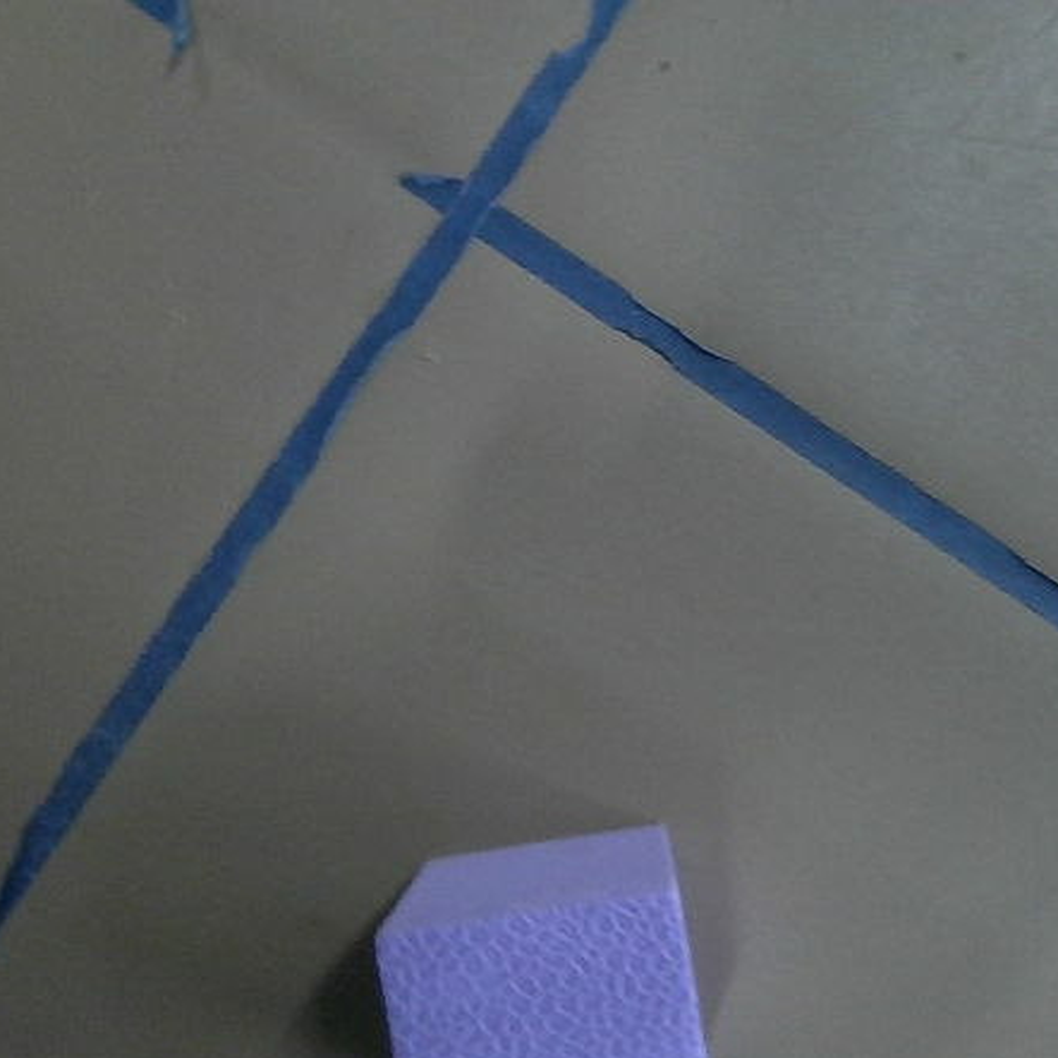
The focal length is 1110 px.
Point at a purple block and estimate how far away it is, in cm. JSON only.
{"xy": [534, 963], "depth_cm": 22.0}
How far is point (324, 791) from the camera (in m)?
0.278
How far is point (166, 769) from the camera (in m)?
0.279
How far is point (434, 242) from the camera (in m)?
0.279
